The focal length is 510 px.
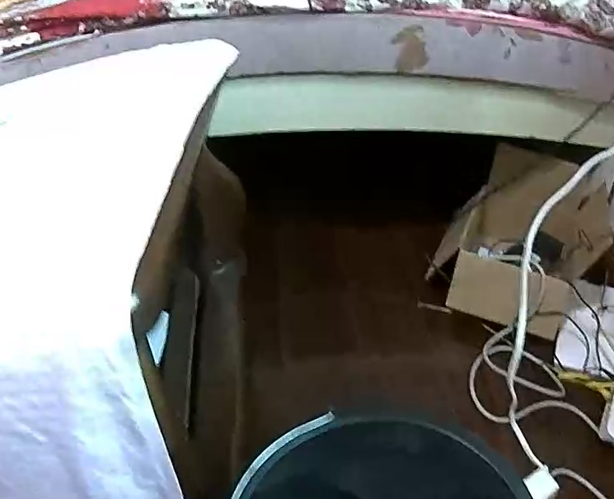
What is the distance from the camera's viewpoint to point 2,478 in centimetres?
27.8

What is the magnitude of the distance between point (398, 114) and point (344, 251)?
301mm

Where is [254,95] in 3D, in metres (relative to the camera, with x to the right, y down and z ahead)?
(-0.086, -0.247, 0.779)

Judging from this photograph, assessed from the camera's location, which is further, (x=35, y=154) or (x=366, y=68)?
(x=366, y=68)

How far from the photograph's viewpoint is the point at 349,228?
1061 millimetres

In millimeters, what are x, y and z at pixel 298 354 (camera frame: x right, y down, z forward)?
(-13, 162, 778)

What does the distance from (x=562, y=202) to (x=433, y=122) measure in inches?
12.85

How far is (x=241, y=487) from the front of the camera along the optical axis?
1.120 ft

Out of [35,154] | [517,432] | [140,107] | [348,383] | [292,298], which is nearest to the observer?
[35,154]

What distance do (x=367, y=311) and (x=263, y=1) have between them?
0.53 metres

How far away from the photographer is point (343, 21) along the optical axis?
2.327 ft

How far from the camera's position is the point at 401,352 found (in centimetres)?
77.8

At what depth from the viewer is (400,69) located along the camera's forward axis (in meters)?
0.76

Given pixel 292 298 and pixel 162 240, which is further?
pixel 292 298

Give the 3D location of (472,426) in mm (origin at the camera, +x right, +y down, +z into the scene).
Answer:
(234, 246, 657)

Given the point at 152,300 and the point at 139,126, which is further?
the point at 139,126

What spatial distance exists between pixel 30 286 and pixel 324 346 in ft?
1.98

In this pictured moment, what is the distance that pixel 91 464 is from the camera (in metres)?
0.27

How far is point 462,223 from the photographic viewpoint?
3.150ft

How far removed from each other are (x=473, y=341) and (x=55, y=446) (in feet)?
2.26

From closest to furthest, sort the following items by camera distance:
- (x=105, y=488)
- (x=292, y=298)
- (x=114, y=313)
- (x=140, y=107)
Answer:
(x=114, y=313)
(x=105, y=488)
(x=140, y=107)
(x=292, y=298)

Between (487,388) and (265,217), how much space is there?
0.59 m

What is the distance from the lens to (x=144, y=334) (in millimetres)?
243
